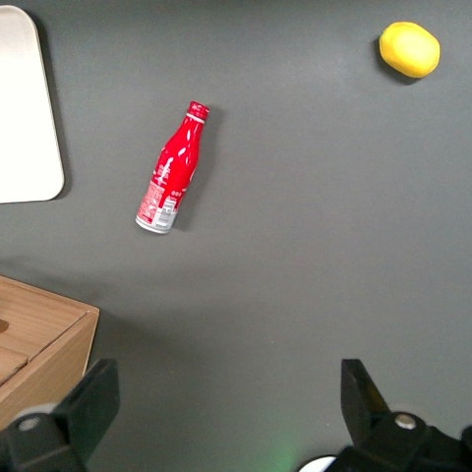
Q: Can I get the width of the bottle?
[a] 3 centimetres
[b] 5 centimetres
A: b
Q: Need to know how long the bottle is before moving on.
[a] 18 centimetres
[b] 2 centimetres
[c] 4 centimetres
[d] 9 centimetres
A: a
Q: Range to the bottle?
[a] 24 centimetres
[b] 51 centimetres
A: b
